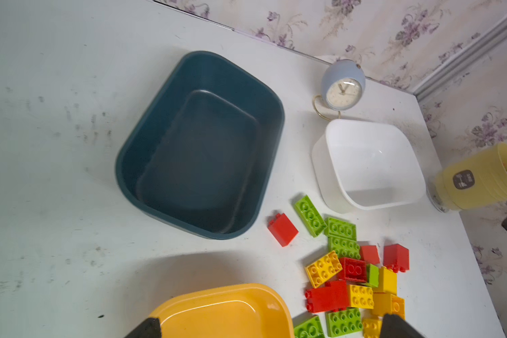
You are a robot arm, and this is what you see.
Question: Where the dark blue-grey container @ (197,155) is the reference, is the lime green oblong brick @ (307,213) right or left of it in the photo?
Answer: right

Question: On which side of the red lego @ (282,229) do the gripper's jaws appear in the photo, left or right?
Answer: left

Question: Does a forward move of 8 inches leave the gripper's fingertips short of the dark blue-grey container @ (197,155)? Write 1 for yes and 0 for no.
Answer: 1

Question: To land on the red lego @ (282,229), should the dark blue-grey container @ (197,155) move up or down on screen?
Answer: down

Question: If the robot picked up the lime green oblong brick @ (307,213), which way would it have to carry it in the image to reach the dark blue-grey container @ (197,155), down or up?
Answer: up

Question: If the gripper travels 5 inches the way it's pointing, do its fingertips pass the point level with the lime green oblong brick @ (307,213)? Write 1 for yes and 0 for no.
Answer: 0

